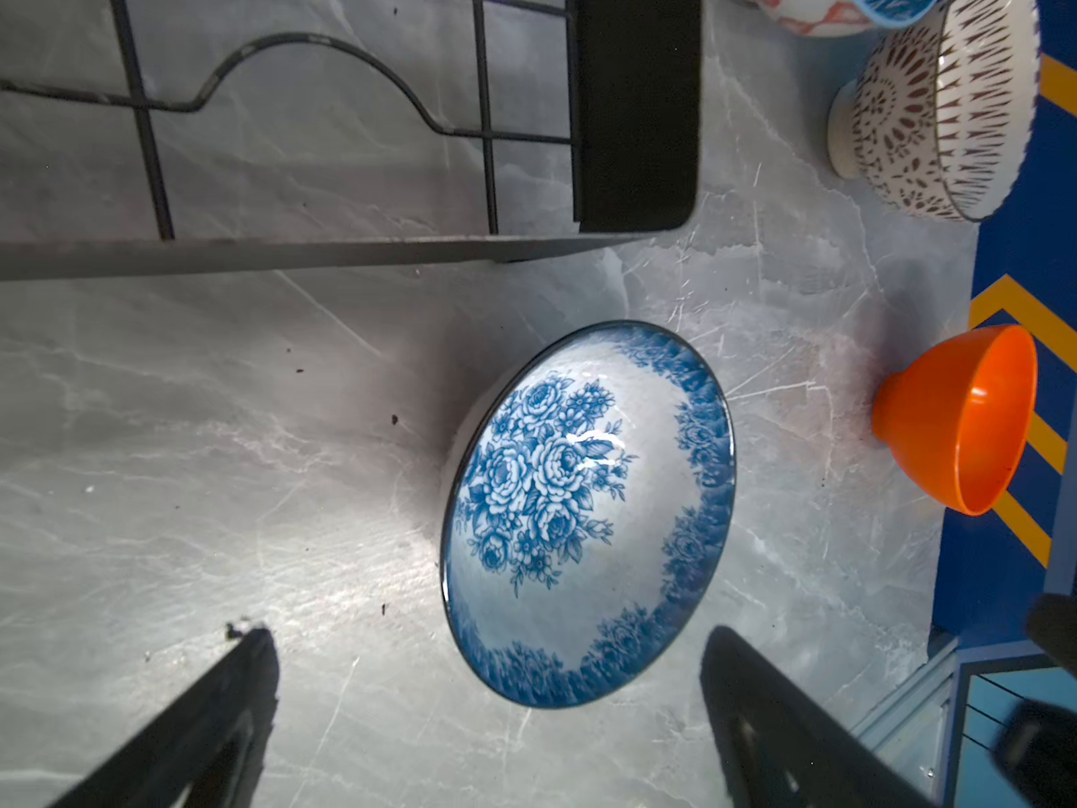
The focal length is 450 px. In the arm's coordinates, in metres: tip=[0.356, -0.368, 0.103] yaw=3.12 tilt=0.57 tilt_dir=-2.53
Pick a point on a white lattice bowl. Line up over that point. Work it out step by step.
White lattice bowl: pixel (933, 119)
Where the gripper would land: (382, 512)
Error right in the image ~ 0.225 m
Error up in the image ~ 0.147 m
Image right, in the arm's axes = (cos(yaw), sin(yaw)) = (cos(3.12), sin(3.12)) = (-1.000, 0.022)
Image up, in the arm's axes = (-sin(yaw), cos(yaw)) = (-0.022, -1.000)
Move = error right * image right + error up * image up = 0.225 * (-1.000, 0.022) + 0.147 * (-0.022, -1.000) = (-0.228, -0.142) m
Target = tip + move = (0.356, -0.368) + (-0.228, -0.142) = (0.128, -0.510) m
Distance to move = sqrt((-0.228)**2 + (-0.142)**2) = 0.269 m
Already lined up (within 0.02 m)? 0.269 >= 0.02, so no
